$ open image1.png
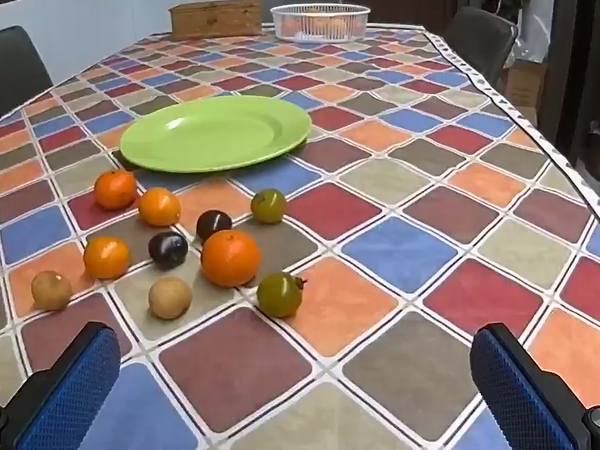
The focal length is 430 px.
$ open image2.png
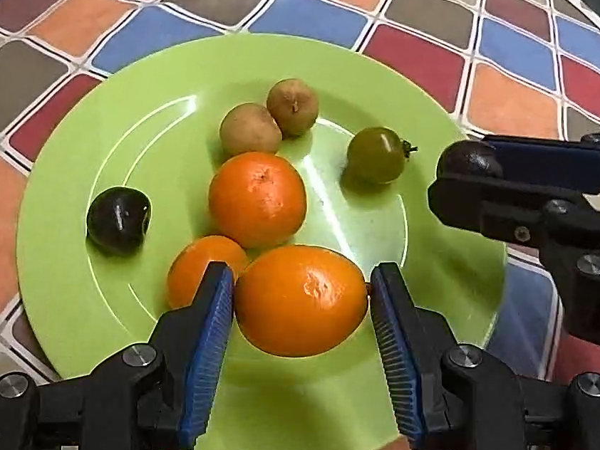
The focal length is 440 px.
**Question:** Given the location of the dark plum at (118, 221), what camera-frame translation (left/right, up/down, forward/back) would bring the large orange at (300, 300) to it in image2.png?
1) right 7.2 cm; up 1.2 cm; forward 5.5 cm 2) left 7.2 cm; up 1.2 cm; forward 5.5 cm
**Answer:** 2

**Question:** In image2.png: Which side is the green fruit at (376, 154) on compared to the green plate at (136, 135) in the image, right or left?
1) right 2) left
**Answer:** 1

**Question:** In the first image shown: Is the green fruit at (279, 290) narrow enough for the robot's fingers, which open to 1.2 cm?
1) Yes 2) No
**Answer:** 2

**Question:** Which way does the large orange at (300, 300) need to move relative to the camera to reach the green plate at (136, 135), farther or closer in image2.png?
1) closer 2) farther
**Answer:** 2

